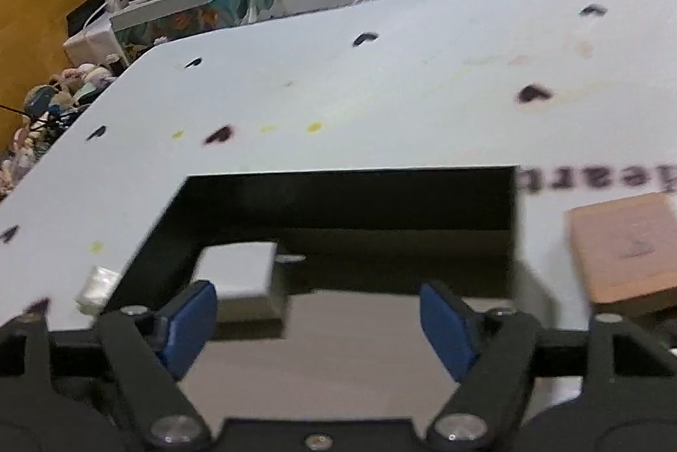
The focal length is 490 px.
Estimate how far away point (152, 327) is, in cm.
9.2
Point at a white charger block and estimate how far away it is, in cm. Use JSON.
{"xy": [245, 274], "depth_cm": 26.6}
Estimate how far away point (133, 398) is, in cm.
5.9
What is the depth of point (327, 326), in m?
0.256
